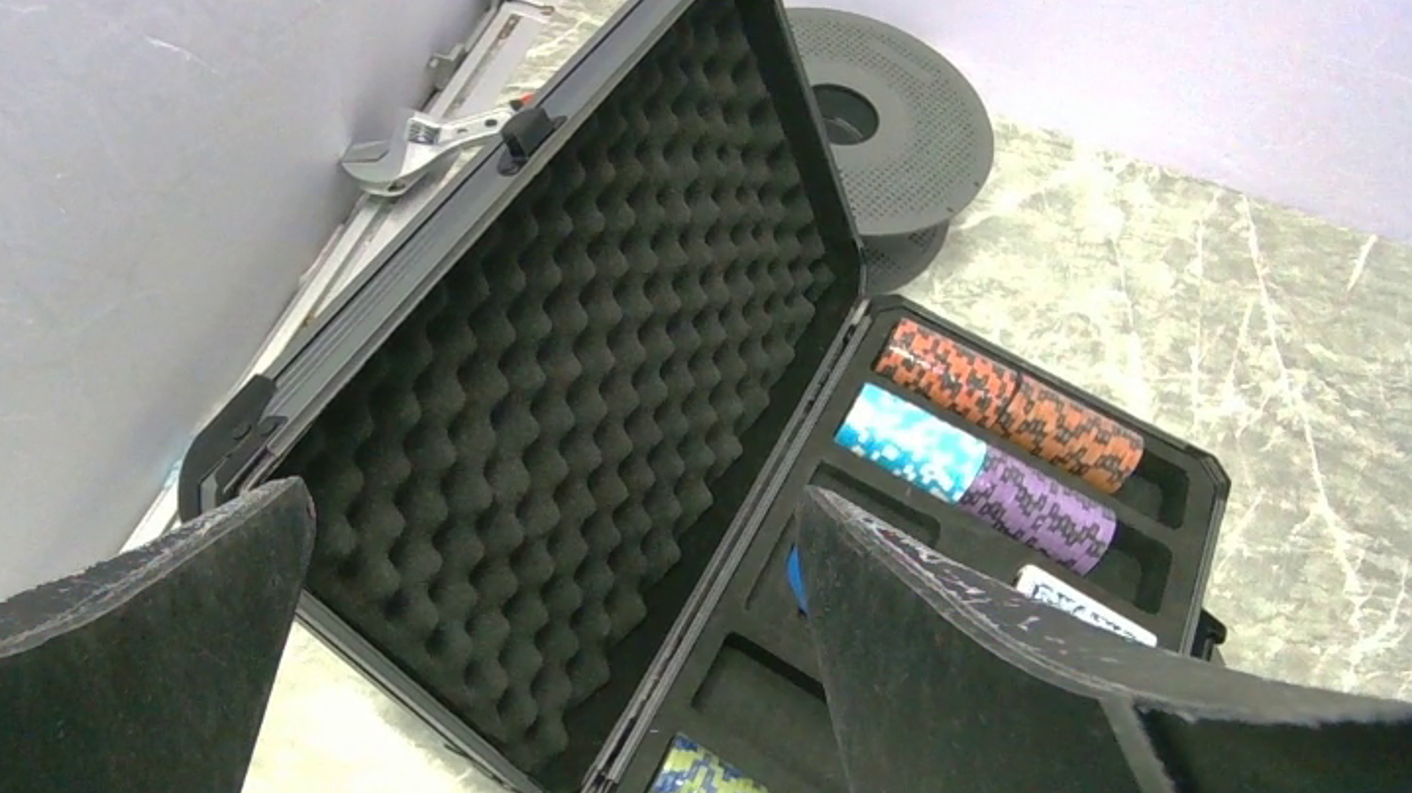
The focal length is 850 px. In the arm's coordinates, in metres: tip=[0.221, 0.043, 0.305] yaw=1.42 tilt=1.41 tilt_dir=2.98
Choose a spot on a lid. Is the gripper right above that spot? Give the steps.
Lid: at (527, 413)
Spot straight below the gripper: (515, 723)
Error right in the picture ≈ -0.003 m
Error up in the picture ≈ 0.103 m
Picture right, in the arm's axes = (cos(yaw), sin(yaw)) = (cos(1.42), sin(1.42)) = (0.150, 0.989)
Picture up, in the arm's axes = (-sin(yaw), cos(yaw)) = (-0.989, 0.150)
Move = error right · picture right + error up · picture up = -0.003 · (0.150, 0.989) + 0.103 · (-0.989, 0.150) = (-0.102, 0.012) m
Target = tip + move = (0.221, 0.043) + (-0.102, 0.012) = (0.119, 0.055) m
Length of the move = √((-0.102)² + 0.012²) = 0.103 m
Lined up (within 0.02 m)? 0.103 ≥ 0.02, so no
